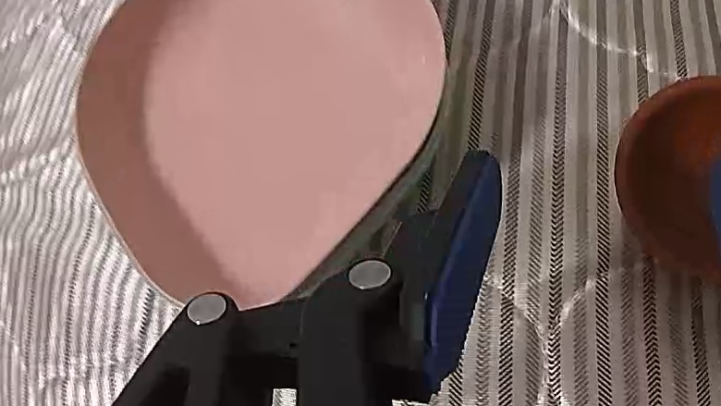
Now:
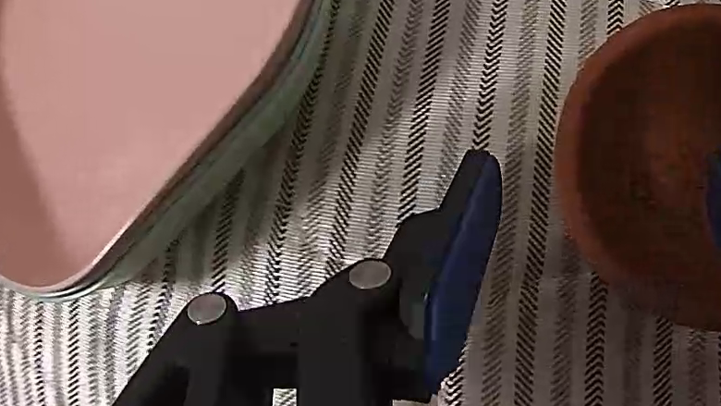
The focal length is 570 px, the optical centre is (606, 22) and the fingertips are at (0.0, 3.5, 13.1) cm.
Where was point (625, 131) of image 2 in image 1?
[657, 165]
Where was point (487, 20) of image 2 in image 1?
[552, 100]
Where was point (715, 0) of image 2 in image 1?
[712, 71]
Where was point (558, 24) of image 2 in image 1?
[603, 98]
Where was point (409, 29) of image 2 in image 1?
[497, 110]
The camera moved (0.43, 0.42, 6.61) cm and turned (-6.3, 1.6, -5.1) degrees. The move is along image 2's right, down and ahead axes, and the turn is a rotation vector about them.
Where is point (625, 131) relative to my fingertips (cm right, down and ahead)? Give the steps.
Same point in image 1: (657, 165)
Lens distortion: too large to triangulate
Depth by eye ≈ 12.3 cm
Right of the camera = (x − centre x) × depth / focal length = (625 − 606) × 12.3 / 570 = 0.4 cm
Down from the camera = (y − centre y) × depth / focal length = (131 − 22) × 12.3 / 570 = 2.4 cm
From the fingertips = (right, down, depth) − fingertips = (0.4, 2.4, 12.3) − (0.0, 3.5, 13.1) = (0.4, -1.1, -0.8) cm
Would the fingertips close on that exact spot? maybe
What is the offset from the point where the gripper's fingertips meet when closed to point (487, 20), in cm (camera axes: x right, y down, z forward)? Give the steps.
Same point in image 1: (552, 100)
Lens distortion: small
With the camera's turn undone = (552, 100) rotated by (6.3, -1.6, 5.1) degrees = (533, 31)
Parallax in x = 533 − 487 = 46 px
Pixels from centre = 533 − 606 = -73 px
Depth = (focal length × move right − pixels from centre × move ahead) / parallax = (570 × 0.43 − (-73) × 6.61) / 46 = (245.1 − (-482.53)) / 46 = 727.63 / 46 = 15.8 cm
Right of the camera = (x − centre x) × depth / focal length = (487 − 606) × 15.8 / 570 = -3.3 cm
Down from the camera = (y − centre y) × depth / focal length = (20 − 22) × 15.8 / 570 = -0.1 cm
From the fingertips = (right, down, depth) − fingertips = (-3.3, -0.1, 15.8) − (0.0, 3.5, 13.1) = (-3.3, -3.6, 2.7) cm
Would the fingertips close on that exact spot? no
